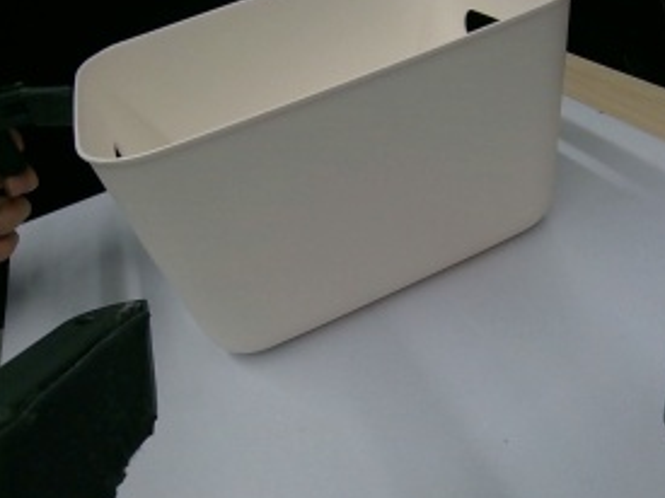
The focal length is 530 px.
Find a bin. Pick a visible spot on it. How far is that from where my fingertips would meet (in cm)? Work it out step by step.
Where the fingertips would meet: at (398, 318), depth ~ 11.2 cm
Bin: at (317, 126), depth ~ 23.1 cm
Ahead = object depth - fingertip depth = 23.1 - 11.2 = 11.9 cm
Right of the fingertips ~ -2.6 cm
Down from the fingertips ~ -7.5 cm
Straight-line distance = sqrt(ahead**2 + right**2 + down**2) = sqrt(11.9**2 + (-2.6)**2 + (-7.5)**2) = 14.3 cm
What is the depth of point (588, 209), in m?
0.348
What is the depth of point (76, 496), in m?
0.068
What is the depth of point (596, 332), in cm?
28.0
